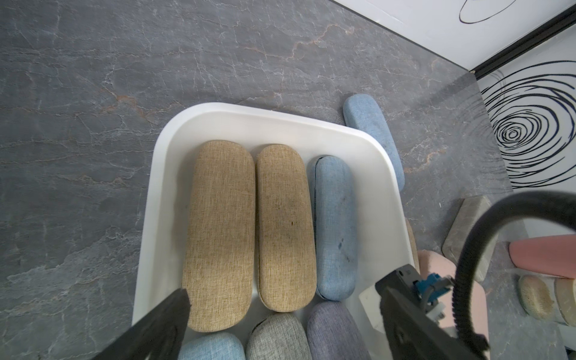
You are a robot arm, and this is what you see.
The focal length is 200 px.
Which is further into the scene, the spot at pixel (275,93) or the spot at pixel (237,301)?
The spot at pixel (275,93)
How far off is the spot at pixel (216,274) from whoever took this picture? Roughly is fine.
17cm
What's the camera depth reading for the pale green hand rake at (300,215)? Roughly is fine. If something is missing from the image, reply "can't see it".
can't see it
Who is nearer to the camera, the white storage bin at (152,199) or the spot at pixel (292,270)? If something is missing from the image, reply "can't see it".
The white storage bin at (152,199)
